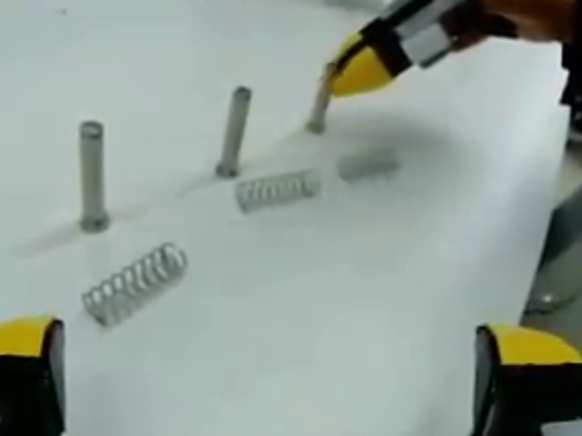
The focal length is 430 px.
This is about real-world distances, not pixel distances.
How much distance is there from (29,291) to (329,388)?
0.14 meters

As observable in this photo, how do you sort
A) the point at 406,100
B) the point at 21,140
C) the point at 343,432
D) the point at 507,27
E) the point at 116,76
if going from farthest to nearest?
the point at 406,100, the point at 116,76, the point at 507,27, the point at 21,140, the point at 343,432

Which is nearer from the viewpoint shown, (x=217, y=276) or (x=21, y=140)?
(x=217, y=276)

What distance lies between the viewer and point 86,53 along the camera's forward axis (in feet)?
1.24

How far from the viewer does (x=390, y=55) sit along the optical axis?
287mm

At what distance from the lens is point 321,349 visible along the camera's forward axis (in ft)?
0.62

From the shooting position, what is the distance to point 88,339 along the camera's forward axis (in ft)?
0.53

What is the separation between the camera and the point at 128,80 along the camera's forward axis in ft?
1.15

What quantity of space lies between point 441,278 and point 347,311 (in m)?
0.07

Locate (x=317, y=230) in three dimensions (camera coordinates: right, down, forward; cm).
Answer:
(1.5, 0.7, 25.2)

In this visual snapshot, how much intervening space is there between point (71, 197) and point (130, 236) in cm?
4.5

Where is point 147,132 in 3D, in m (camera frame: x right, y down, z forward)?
(-0.103, -0.058, 0.291)

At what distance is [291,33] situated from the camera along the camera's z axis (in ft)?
1.91

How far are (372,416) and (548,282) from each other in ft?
0.62

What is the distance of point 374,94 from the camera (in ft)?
1.47

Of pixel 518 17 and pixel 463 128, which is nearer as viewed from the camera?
pixel 518 17

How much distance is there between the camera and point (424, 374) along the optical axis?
0.19 metres

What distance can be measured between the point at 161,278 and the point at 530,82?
795mm

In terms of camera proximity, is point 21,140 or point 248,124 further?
point 248,124

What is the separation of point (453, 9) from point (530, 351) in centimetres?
24.5

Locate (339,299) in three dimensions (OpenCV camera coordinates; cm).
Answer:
(2.4, 4.2, 21.5)

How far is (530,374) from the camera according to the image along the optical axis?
0.277 feet

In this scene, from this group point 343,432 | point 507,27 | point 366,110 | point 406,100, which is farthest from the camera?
point 406,100
